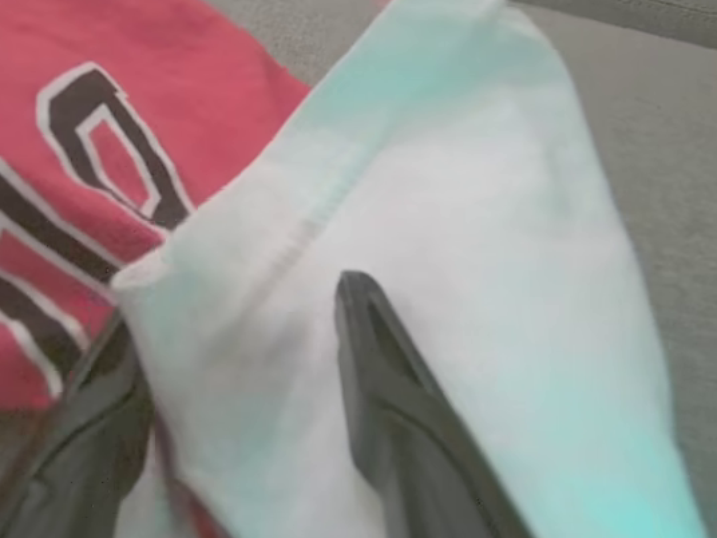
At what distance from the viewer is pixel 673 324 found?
171 mm

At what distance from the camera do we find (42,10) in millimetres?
120

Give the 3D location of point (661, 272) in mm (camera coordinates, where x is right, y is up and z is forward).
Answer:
(76, -1, 183)

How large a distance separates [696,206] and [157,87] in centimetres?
16.1

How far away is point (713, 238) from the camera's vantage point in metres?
0.200

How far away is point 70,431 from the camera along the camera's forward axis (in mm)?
78

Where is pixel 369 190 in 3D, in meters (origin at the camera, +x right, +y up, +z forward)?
(0.002, 0.015, 0.132)

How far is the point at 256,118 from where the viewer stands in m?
0.140

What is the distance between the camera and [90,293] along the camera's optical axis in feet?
0.334

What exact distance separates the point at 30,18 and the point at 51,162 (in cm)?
3.7

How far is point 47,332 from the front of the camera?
3.84 inches

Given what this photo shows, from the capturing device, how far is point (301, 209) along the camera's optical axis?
0.411 feet

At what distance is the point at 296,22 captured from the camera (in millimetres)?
241

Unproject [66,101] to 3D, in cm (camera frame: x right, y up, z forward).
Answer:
(-5.2, 3.0, 11.0)
